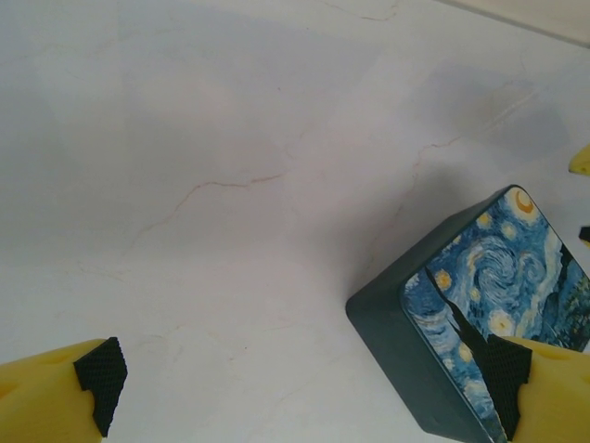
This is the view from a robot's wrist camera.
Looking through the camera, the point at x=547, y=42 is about 56.3 centimetres away.
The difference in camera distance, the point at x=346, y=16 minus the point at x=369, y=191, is 7.0 centimetres.
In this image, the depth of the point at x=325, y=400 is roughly 26.3 centimetres.
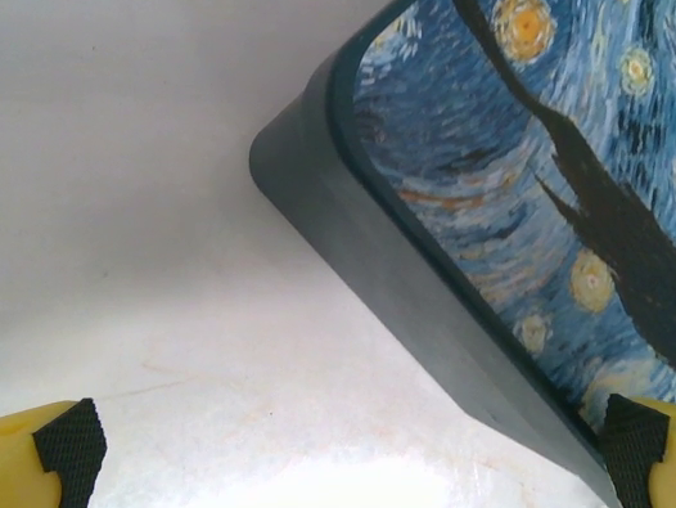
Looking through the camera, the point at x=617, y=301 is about 9.5 centimetres away.
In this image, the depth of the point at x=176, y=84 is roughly 13.5 centimetres.
